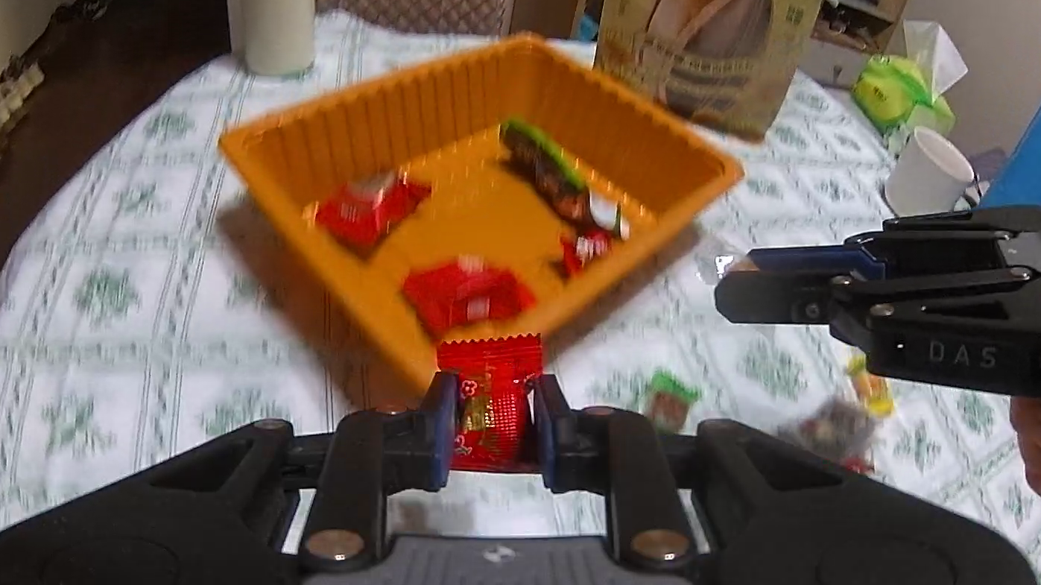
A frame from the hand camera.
[request] How wide does the hand have to open to take the red-wrapped snack at (460, 291)?
[reply] 3.7 centimeters
[request] Which one is more in the foreground, the orange tray at (431, 120) or the red-wrapped snack at (460, 291)?
[reply] The red-wrapped snack is closer.
[request] How long is the red-wrapped snack at (460, 291) in actual size?
[reply] Estimated 5.9 centimeters.
